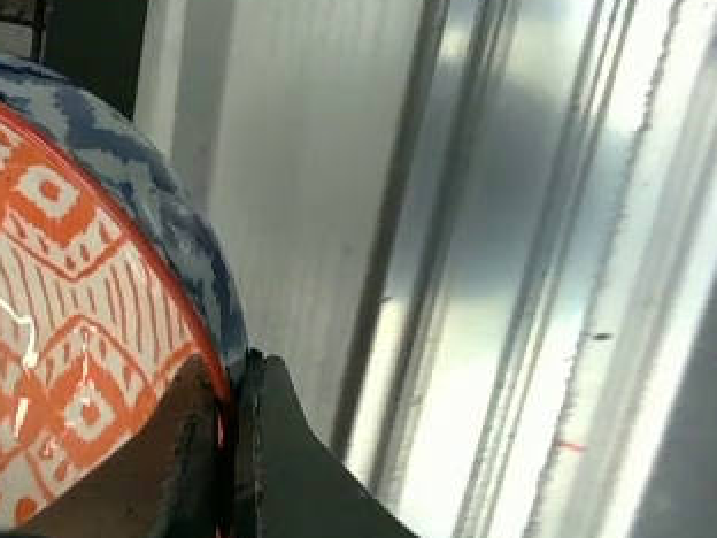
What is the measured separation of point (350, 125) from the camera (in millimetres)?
268

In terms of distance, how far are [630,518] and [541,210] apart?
9.6cm

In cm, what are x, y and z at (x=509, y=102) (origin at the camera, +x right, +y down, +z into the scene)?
(4.2, -4.7, 25.5)

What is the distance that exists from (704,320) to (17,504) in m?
0.185

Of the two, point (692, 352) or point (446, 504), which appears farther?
point (446, 504)

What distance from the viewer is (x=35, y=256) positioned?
162 mm

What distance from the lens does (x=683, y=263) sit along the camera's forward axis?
0.829ft

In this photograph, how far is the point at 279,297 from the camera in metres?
0.286

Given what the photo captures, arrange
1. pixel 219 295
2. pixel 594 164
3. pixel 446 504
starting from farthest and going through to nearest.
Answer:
pixel 446 504, pixel 594 164, pixel 219 295

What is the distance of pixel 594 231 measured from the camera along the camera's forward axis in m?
0.257

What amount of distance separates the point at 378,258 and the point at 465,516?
0.281 ft

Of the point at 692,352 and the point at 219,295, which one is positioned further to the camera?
the point at 692,352

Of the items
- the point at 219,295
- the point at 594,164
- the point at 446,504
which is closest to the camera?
the point at 219,295

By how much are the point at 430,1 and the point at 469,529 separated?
0.161 m

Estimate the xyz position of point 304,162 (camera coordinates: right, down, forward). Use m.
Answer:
(-0.017, -0.033, 0.274)

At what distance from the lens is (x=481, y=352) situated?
273mm

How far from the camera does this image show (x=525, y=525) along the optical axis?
11.05 inches

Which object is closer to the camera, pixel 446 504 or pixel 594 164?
pixel 594 164

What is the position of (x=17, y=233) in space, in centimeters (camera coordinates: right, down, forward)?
(-6.3, -0.7, 16.1)

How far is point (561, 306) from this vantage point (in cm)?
26.4

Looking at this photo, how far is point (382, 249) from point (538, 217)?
0.047 m

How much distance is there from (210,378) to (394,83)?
0.157m

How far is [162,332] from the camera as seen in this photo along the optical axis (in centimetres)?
15.9
